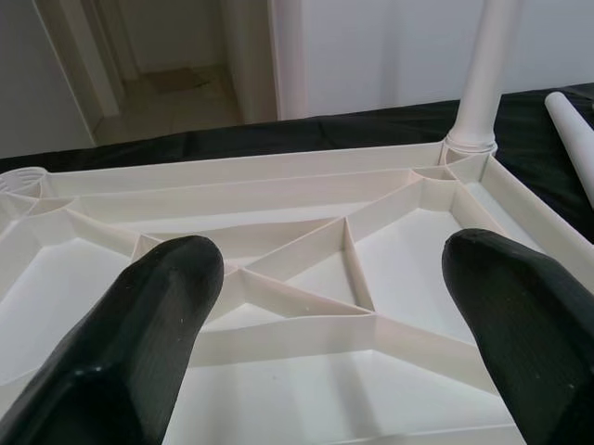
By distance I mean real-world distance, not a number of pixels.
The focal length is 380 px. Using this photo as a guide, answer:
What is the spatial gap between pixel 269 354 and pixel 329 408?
45 millimetres

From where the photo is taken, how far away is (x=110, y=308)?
6.3cm

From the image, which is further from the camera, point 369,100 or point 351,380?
point 369,100

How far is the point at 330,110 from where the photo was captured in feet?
1.956

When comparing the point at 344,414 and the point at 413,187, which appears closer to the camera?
the point at 344,414

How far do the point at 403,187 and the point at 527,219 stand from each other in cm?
10.1

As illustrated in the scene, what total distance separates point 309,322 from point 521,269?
14.6cm

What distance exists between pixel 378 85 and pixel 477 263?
554 millimetres

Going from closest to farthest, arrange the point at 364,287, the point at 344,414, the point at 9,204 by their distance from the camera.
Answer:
1. the point at 344,414
2. the point at 364,287
3. the point at 9,204

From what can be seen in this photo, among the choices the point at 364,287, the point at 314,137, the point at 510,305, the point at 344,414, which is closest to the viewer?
the point at 510,305

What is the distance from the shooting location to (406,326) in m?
0.205

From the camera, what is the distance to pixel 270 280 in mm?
231

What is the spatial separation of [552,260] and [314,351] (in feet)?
0.527

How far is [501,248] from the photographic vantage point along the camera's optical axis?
0.081m

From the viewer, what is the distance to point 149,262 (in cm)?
7.5

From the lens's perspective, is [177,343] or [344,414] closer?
[177,343]

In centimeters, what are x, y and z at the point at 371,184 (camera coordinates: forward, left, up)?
(34.0, -6.5, 3.4)

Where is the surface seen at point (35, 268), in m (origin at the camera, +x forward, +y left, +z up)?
(0.283, 0.203, -0.036)

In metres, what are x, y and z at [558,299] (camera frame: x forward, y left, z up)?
(0.063, -0.044, -0.013)

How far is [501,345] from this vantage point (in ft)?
0.250

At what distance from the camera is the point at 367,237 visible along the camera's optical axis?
29.7 cm

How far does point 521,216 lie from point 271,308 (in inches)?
8.69

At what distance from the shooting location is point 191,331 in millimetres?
84
